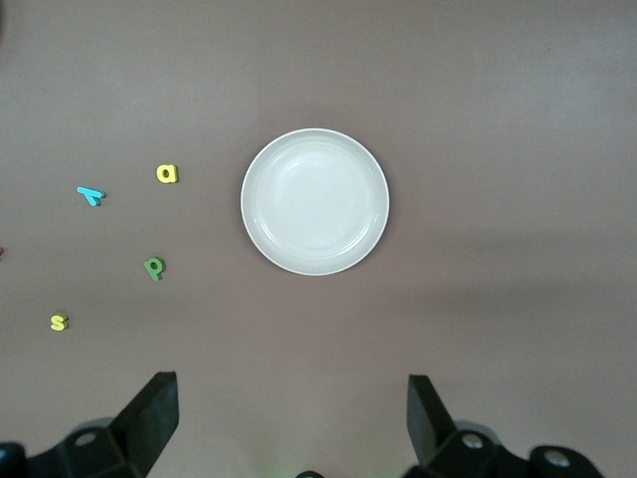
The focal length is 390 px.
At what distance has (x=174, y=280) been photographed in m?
0.581

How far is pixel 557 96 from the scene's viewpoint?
1.659 ft

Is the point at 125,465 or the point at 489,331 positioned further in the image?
the point at 489,331

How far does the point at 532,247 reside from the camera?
0.549 metres

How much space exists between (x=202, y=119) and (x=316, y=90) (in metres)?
0.159

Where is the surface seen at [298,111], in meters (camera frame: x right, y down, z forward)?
(-0.026, -0.170, 0.522)

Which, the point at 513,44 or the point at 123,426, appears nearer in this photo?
the point at 123,426

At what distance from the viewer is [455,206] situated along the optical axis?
0.541 metres

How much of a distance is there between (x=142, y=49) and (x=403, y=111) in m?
0.354

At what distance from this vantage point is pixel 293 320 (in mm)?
587

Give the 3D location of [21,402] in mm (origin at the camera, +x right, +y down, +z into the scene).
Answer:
(-483, 267, 634)

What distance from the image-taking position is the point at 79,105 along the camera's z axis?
20.88 inches

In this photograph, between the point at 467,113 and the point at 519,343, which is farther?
the point at 519,343

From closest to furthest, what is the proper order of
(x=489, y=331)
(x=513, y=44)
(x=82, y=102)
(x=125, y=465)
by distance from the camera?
(x=125, y=465) → (x=513, y=44) → (x=82, y=102) → (x=489, y=331)

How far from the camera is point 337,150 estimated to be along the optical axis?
0.524 metres

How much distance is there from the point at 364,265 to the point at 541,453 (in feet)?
1.530

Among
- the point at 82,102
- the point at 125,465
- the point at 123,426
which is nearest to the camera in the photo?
the point at 125,465

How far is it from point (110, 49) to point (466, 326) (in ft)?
2.056

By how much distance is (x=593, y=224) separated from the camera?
0.539 meters

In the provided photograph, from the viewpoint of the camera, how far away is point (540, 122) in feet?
1.685

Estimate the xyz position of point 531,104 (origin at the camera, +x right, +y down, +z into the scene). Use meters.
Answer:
(0.280, -0.177, 0.509)

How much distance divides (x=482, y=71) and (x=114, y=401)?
2.416ft

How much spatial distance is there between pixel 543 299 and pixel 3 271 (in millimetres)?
804
